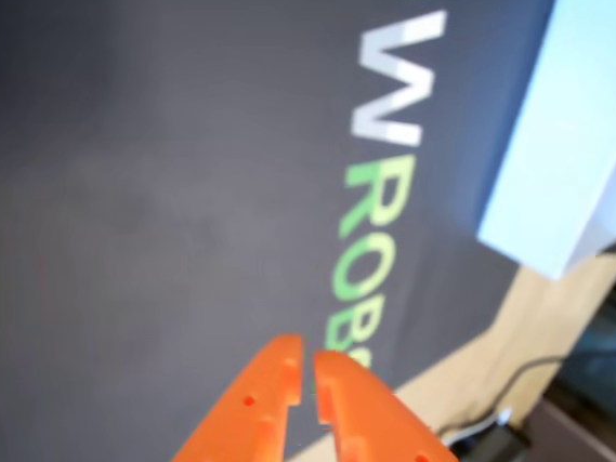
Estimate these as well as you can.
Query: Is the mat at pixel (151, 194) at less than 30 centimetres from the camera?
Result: yes
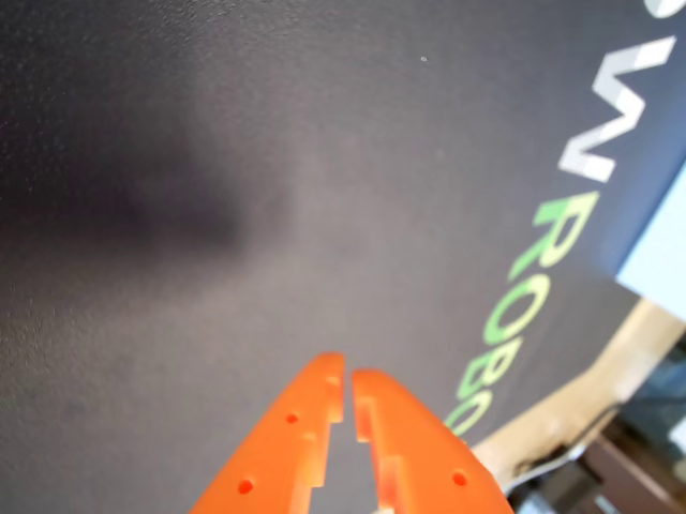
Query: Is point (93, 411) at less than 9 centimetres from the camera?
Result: no
